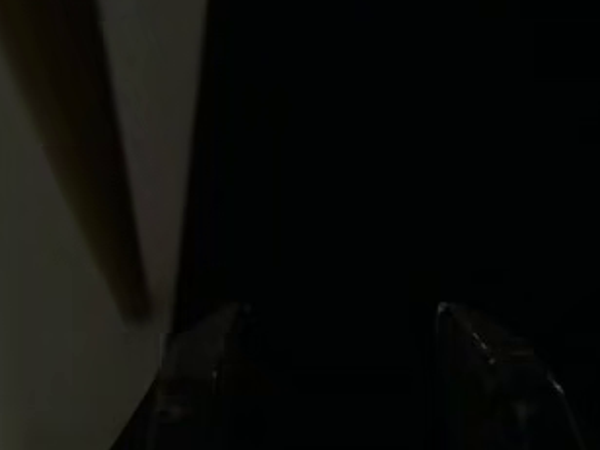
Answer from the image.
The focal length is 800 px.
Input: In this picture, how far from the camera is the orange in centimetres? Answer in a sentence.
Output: There isn't an orange in this view.
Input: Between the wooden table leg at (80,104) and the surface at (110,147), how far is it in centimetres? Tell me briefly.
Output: About 5.1 cm.
